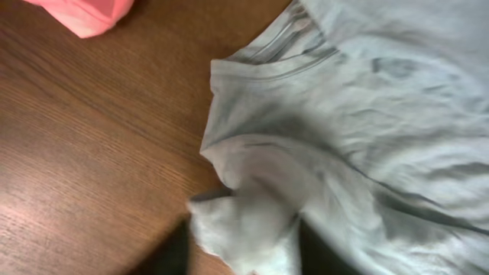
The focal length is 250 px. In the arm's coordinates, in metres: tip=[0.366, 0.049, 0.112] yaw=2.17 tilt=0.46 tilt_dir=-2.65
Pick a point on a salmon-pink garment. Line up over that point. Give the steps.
Salmon-pink garment: pixel (89, 16)
Going straight down, the gripper lands at: (237, 182)
Error right in the image ~ -0.114 m
Error up in the image ~ 0.125 m
Image right, in the arm's axes = (cos(yaw), sin(yaw)) = (cos(2.17), sin(2.17)) = (-0.564, 0.826)
Image up, in the arm's axes = (-sin(yaw), cos(yaw)) = (-0.826, -0.564)
Move = error right * image right + error up * image up = -0.114 * (-0.564, 0.826) + 0.125 * (-0.826, -0.564) = (-0.039, -0.165) m
New position = tip + move = (0.366, 0.049) + (-0.039, -0.165) = (0.327, -0.116) m
Distance to move = sqrt((-0.039)**2 + (-0.165)**2) = 0.170 m
Lined up before moving (within 0.02 m)? 0.170 >= 0.02, so no
